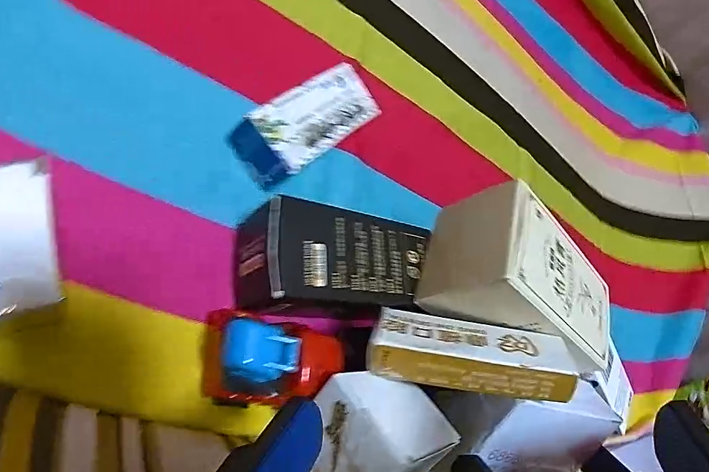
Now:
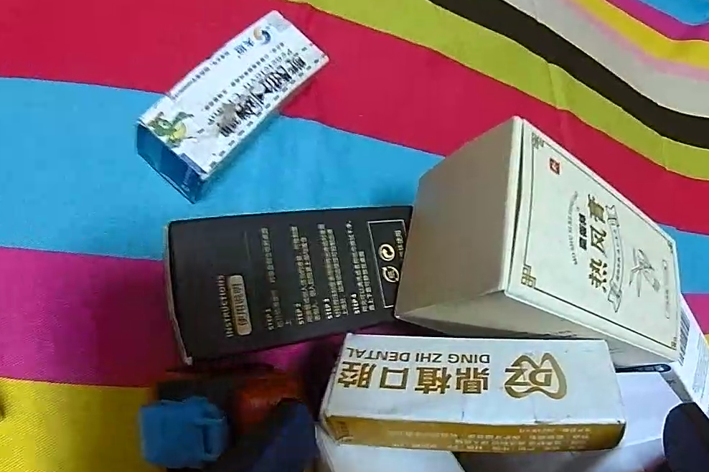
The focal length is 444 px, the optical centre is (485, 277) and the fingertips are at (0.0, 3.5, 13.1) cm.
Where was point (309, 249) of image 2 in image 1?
[366, 240]
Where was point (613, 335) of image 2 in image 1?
[566, 333]
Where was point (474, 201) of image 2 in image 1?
[486, 226]
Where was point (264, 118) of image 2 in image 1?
[335, 142]
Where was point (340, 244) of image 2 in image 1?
[385, 242]
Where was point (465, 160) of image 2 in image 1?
[478, 202]
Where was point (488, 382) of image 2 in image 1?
[487, 342]
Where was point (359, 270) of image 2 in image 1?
[394, 263]
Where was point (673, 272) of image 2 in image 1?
[605, 309]
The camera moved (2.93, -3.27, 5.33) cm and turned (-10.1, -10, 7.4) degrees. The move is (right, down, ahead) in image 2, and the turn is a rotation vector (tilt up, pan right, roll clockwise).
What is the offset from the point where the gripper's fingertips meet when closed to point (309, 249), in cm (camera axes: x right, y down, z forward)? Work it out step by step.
Same point in image 1: (366, 240)
Lens distortion: small
Without the rotation = (366, 240) rotated by (10.1, 10, -7.4) degrees = (435, 173)
Shift in x = 435 − 309 = 126 px
Pixels from centre = 435 − 485 = -50 px
Depth = (focal length × move right − pixels from centre × move ahead) ÷ shift = (444 × 2.93 − (-50) × 5.33) ÷ 126 = (1300.92 − (-266.5)) ÷ 126 = 1567.42 ÷ 126 = 12.4 cm
Right of the camera ≈ -5.3 cm
Down from the camera ≈ -0.8 cm
Offset = (right, down, depth) − fingertips = (-5.3, -0.8, 12.4) − (0.0, 3.5, 13.1) = (-5.3, -4.3, -0.7) cm
Between the fingers? no
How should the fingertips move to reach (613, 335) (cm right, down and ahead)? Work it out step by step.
Same point in image 1: (566, 333)
Lens distortion: small
Without the rotation = (566, 333) rotated by (10.1, 10, -7.4) degrees = (651, 239)
Shift in y = 239 − 335 = -96 px
Pixels from centre = 239 − 277 = -38 px
Depth = (focal length × move down − pixels from centre × move ahead) ÷ shift = (444 × (-3.27) − (-38) × 5.33) ÷ (-96) = (-1451.88 − (-202.54)) ÷ (-96) = -1249.34 ÷ (-96) = 13.0 cm
Right of the camera ≈ 3.9 cm
Down from the camera ≈ 1.8 cm
Offset = (right, down, depth) − fingertips = (3.9, 1.8, 13.0) − (0.0, 3.5, 13.1) = (3.9, -1.7, -0.1) cm
Between the fingers? maybe
